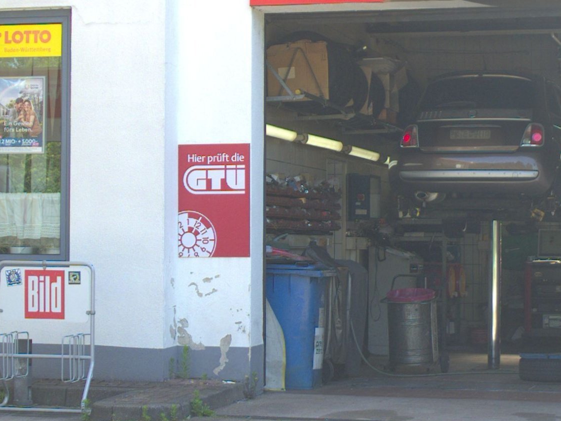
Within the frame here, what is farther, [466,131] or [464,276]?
[464,276]

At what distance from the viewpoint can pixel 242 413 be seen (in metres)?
12.7

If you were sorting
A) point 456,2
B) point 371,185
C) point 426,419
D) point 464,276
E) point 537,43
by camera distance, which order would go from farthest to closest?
point 537,43 → point 464,276 → point 371,185 → point 456,2 → point 426,419

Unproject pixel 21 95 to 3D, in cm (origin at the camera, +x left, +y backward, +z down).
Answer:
(212, -1396, -93)

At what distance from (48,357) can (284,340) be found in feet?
7.48

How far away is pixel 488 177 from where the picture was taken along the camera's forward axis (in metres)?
15.5

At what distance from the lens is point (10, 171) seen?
14364 mm

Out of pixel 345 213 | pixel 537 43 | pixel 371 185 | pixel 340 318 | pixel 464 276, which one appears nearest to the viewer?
pixel 340 318

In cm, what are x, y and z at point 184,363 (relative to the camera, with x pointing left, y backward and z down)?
(77, -1361, 121)

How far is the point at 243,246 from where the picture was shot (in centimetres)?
1365

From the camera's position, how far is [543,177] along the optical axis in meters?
15.4

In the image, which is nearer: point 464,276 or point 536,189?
point 536,189

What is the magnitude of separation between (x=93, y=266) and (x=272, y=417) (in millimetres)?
1715

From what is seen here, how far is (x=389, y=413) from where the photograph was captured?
41.7 feet

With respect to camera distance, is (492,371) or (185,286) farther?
(492,371)

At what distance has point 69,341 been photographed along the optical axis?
13736mm

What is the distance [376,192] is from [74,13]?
555 cm

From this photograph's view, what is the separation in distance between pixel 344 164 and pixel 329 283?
4.24 metres

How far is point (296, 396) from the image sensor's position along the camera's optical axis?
13.8 m

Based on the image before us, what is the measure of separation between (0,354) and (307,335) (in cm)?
255

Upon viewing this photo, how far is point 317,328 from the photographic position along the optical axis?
46.9 feet

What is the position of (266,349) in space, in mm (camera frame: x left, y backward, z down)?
(112, -13682, 1103)

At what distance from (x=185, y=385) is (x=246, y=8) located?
3.02m
